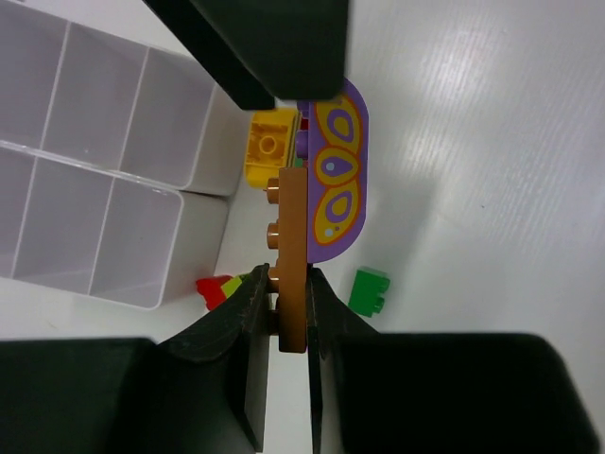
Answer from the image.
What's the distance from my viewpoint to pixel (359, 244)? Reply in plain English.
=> Looks like 30.2 centimetres.
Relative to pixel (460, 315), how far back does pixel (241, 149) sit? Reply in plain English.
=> 4.9 centimetres.
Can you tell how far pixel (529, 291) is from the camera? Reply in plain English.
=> I'd say 26.2 centimetres.
